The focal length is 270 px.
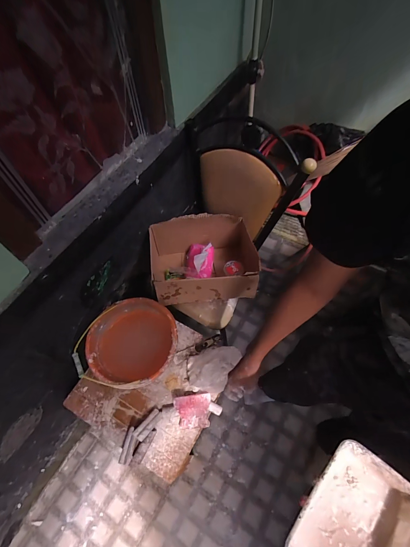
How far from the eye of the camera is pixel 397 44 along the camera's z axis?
2.514 feet

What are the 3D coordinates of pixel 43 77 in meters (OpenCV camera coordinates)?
(-0.302, -0.364, 0.516)

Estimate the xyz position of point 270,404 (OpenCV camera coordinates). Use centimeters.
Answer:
(30.9, 62.2, 123.4)

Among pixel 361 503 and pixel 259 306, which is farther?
pixel 259 306

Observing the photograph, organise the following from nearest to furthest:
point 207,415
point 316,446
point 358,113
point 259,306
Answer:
point 207,415 → point 358,113 → point 316,446 → point 259,306

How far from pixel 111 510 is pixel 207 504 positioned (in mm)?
395

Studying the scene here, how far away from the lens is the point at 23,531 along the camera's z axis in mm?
1010

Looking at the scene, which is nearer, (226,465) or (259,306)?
(226,465)

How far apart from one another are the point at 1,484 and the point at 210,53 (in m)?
1.377

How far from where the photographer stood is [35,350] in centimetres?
70.3

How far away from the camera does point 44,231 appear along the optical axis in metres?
0.640

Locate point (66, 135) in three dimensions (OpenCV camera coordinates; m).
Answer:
(-0.299, -0.294, 0.587)

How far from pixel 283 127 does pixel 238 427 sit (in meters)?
1.302

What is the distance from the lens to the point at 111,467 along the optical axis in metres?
1.127

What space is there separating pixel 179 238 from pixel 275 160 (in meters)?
0.598

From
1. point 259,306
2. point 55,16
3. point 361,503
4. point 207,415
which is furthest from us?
point 259,306

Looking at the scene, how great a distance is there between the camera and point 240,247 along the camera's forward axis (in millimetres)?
1035

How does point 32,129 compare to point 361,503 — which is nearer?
point 361,503

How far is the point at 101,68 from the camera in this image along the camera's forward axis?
2.013 ft

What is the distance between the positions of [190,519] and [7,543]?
2.332 ft

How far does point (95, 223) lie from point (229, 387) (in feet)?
1.758

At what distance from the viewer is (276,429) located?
1.176 m

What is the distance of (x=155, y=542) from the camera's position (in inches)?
39.40
